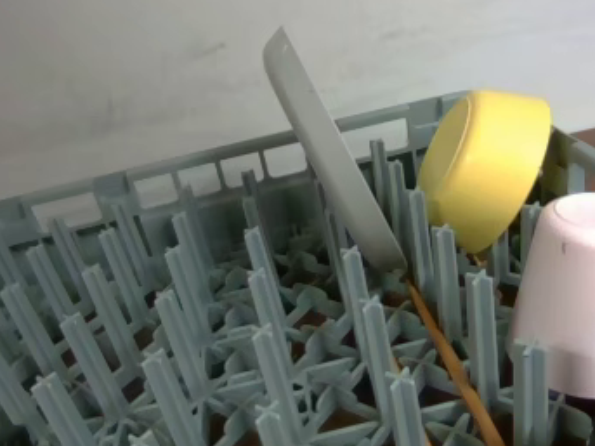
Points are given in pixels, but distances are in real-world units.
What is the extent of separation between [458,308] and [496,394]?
6.4cm

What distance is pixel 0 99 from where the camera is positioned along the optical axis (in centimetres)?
57.5

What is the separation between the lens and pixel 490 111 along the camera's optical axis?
14.28 inches

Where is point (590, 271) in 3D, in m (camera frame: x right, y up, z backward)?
(0.134, -0.022, -0.251)

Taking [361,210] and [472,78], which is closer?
[361,210]

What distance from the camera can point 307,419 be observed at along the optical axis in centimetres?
31.2

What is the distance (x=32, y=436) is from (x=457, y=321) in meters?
0.266

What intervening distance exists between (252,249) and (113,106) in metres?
0.303

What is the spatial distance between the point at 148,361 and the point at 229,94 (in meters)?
0.380

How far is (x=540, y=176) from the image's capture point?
1.307 ft

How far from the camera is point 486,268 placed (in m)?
0.411

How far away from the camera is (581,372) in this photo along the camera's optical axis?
0.266m

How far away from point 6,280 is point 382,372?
378mm

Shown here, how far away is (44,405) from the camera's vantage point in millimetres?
264

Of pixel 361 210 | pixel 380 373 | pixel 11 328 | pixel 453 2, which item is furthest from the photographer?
pixel 453 2

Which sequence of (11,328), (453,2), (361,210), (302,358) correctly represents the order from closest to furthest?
(361,210) → (302,358) → (11,328) → (453,2)

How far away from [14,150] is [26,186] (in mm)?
40

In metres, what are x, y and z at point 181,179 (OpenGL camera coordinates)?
(-0.107, 0.039, -0.528)

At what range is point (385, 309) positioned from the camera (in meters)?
0.373

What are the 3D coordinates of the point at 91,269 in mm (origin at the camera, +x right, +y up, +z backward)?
(-131, -30, -362)

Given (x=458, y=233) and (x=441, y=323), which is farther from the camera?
(x=458, y=233)

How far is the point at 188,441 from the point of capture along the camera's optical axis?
284mm

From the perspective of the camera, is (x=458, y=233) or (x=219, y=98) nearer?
(x=458, y=233)
